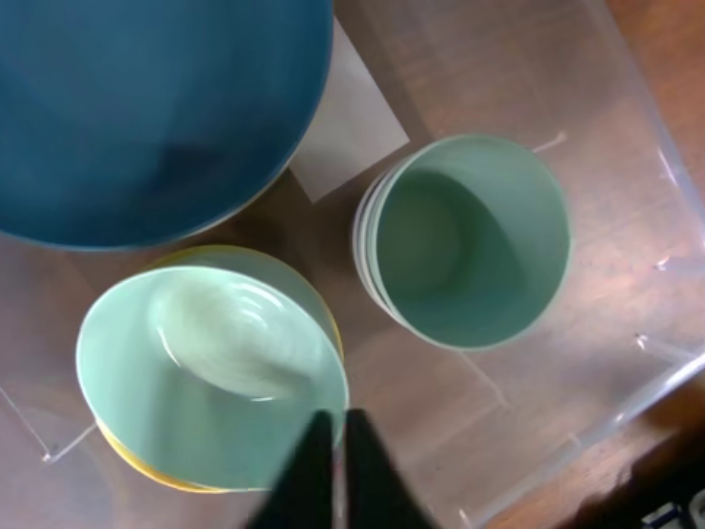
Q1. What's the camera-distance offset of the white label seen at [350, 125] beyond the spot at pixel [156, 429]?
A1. about 2.1 in

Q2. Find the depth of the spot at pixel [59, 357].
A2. about 10.8 in

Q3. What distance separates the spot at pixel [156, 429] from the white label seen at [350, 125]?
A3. about 7.9 in

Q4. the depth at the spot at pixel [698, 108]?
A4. about 13.0 in

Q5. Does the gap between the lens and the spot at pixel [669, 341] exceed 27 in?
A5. no

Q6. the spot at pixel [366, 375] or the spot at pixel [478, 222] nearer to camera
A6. the spot at pixel [478, 222]

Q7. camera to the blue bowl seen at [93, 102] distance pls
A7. about 9.7 in

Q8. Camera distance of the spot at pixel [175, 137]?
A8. about 10.1 in

